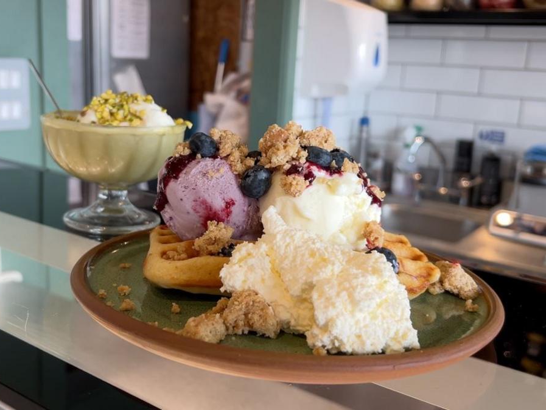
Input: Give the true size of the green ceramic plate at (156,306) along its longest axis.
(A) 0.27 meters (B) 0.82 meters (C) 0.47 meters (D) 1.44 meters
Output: (A)
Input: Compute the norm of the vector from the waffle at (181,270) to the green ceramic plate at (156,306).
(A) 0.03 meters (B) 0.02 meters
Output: (A)
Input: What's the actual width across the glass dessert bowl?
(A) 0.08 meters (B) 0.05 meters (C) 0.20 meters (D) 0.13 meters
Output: (D)
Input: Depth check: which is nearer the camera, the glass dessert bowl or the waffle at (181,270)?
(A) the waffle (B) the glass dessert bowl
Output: (A)
